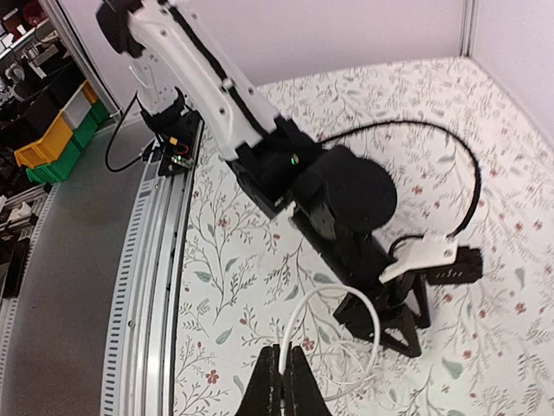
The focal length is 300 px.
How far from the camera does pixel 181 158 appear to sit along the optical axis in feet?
1.843

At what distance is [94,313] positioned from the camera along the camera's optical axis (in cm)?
41.9

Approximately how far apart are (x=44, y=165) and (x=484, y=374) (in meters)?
1.004

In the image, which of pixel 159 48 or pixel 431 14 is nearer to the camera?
pixel 159 48

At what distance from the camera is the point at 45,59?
632 mm

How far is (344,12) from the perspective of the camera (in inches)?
23.36

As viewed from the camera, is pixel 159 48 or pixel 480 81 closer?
pixel 159 48

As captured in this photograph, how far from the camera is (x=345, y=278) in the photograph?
27.6 centimetres

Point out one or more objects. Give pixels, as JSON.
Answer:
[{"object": "thin white cable", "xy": [329, 287]}]

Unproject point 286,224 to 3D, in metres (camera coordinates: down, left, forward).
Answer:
(0.028, -0.012, 0.440)

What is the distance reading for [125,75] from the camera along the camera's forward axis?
2.236 feet

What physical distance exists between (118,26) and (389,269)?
13.98 inches

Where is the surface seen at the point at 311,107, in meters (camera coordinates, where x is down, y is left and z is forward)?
(-0.208, -0.069, 0.595)

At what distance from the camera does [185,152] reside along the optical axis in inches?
22.50

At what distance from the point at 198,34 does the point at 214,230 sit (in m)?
0.306

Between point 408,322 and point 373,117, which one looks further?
point 373,117

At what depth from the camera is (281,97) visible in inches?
25.30

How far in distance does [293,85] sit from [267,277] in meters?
0.469
